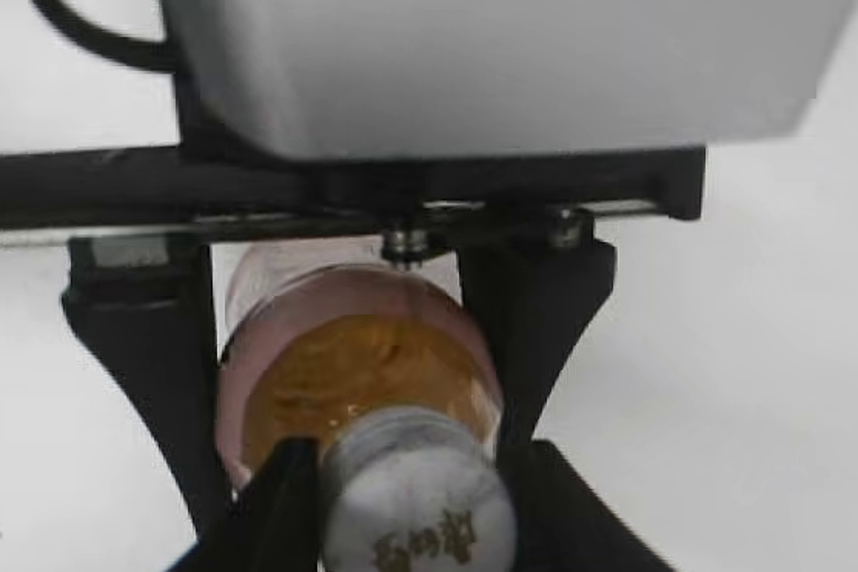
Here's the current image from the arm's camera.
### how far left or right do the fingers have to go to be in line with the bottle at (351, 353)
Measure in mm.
12 to the left

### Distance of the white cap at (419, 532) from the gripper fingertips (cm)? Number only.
2

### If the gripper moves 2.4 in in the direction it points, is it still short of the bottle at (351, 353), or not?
No.

